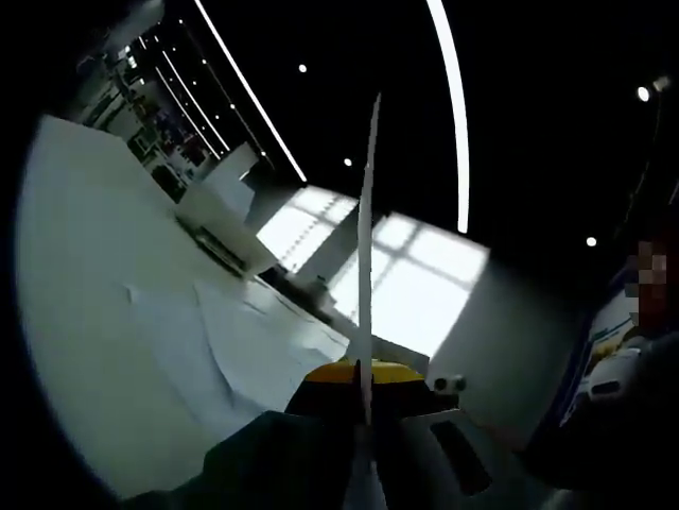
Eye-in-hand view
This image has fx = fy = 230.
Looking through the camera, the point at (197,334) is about 0.187m away.
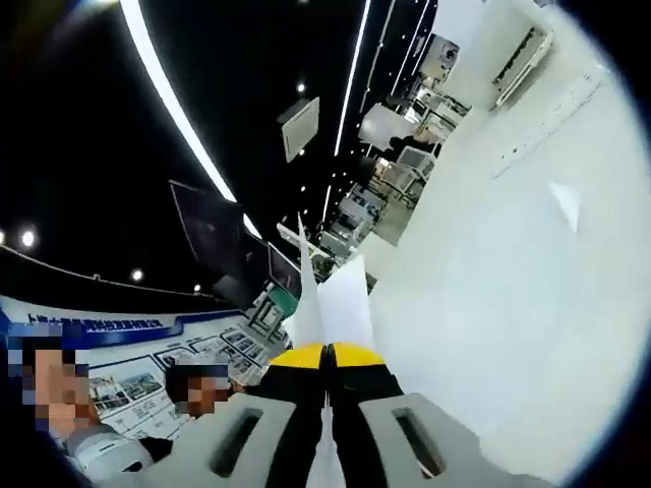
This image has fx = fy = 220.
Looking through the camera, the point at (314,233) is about 5.566m away.
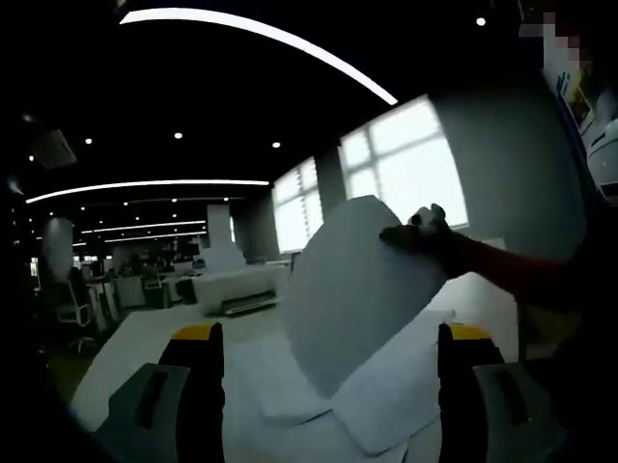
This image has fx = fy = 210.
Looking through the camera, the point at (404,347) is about 0.315m away.
